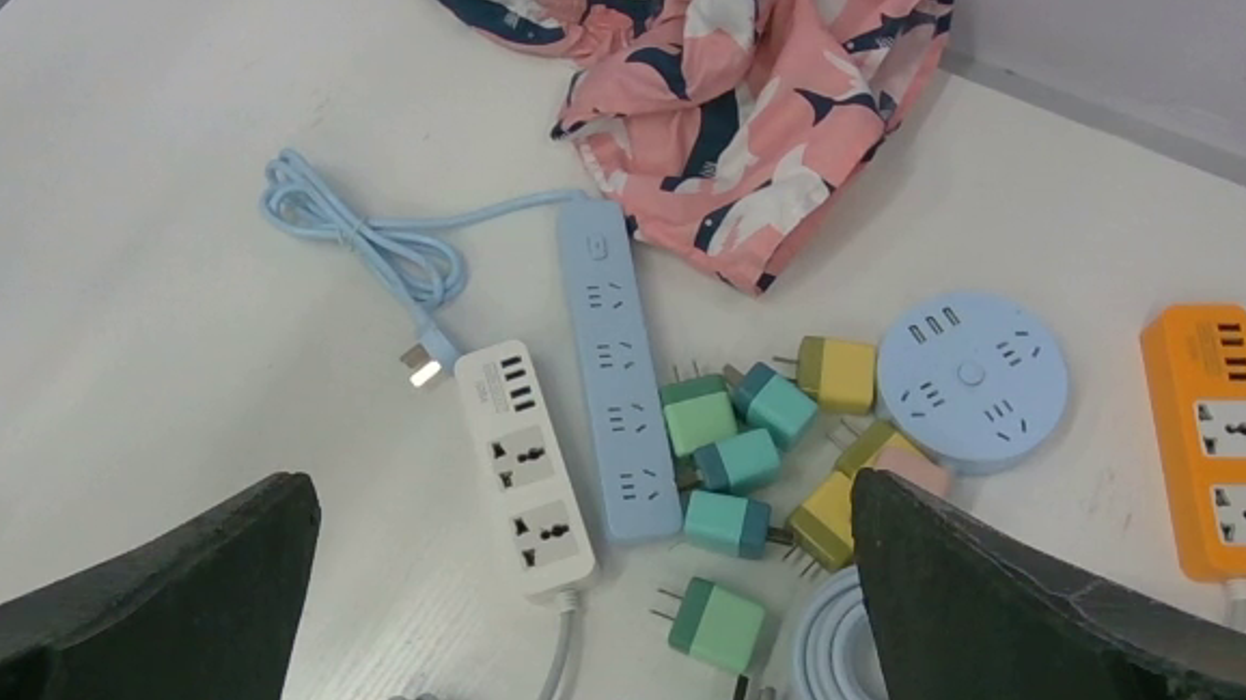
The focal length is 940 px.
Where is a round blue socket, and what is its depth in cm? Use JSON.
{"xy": [971, 356], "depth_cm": 55.0}
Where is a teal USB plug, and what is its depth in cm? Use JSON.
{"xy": [772, 406], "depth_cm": 54.0}
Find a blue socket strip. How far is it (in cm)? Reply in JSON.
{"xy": [641, 502], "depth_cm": 53.8}
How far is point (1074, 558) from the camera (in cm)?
52.8
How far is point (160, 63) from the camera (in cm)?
75.3
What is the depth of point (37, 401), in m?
0.645
